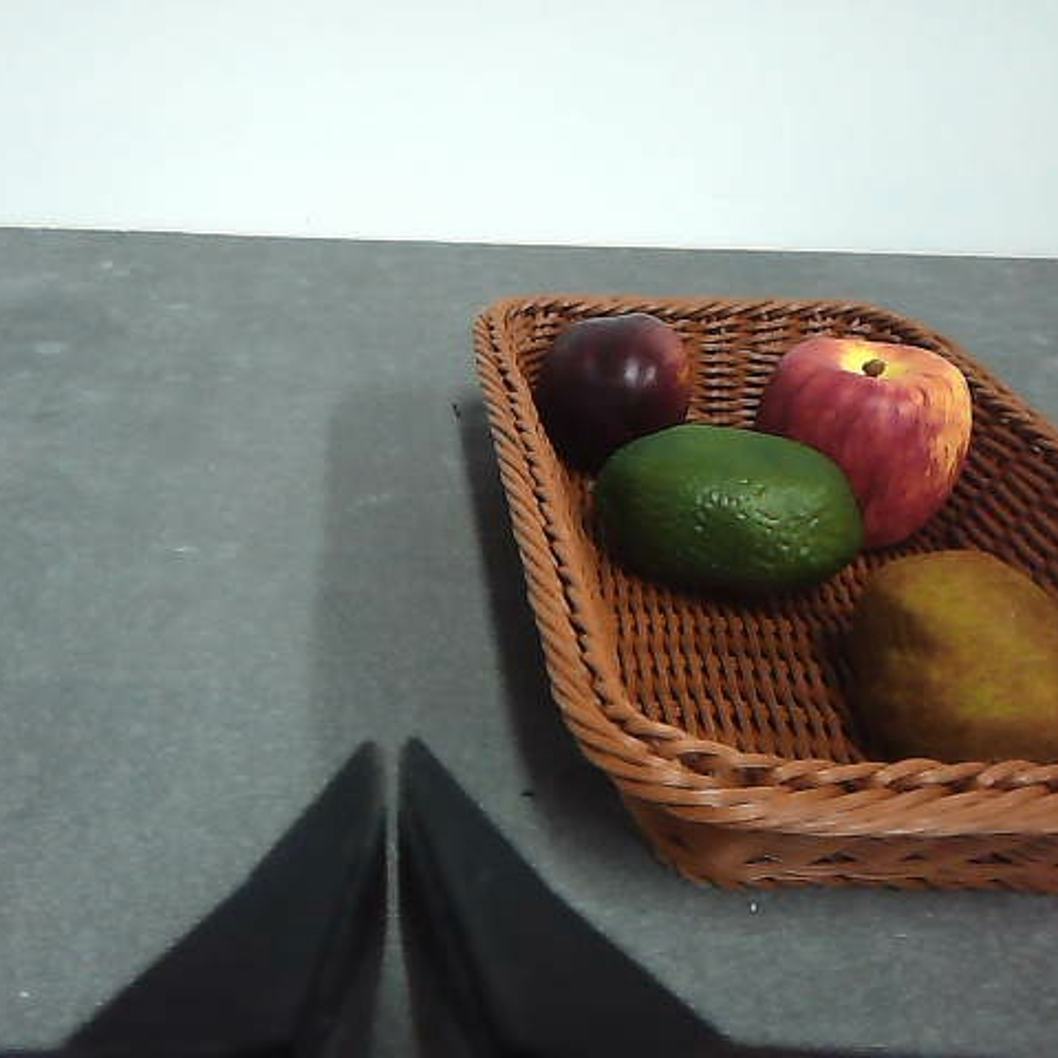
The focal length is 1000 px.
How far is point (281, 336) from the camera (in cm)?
54.6
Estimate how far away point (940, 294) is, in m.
0.657
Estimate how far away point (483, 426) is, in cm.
46.4
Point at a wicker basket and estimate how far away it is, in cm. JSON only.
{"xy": [708, 772], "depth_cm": 20.5}
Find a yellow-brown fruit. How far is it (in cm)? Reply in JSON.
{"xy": [962, 657], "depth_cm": 25.2}
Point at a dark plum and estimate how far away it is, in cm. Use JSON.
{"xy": [613, 382], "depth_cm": 37.8}
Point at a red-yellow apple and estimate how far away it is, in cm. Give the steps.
Pixel: (862, 430)
Opposite edges: (807, 340), (946, 496)
Apparent size = √((946 - 807)² + (496 - 340)²) = 209 px
True size ≈ 7.2 cm
Depth = focal length × true size / apparent size = 1000 × 7.2 / 209 = 34.4 cm
